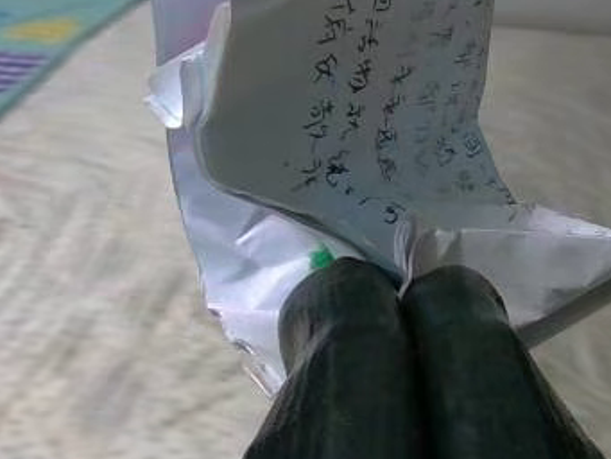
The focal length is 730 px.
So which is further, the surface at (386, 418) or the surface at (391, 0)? the surface at (391, 0)
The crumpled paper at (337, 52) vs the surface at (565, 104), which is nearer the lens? the crumpled paper at (337, 52)
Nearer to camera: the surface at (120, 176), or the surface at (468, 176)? the surface at (468, 176)
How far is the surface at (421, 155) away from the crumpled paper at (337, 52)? 1.1 in
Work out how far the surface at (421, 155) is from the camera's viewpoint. 5.4 in
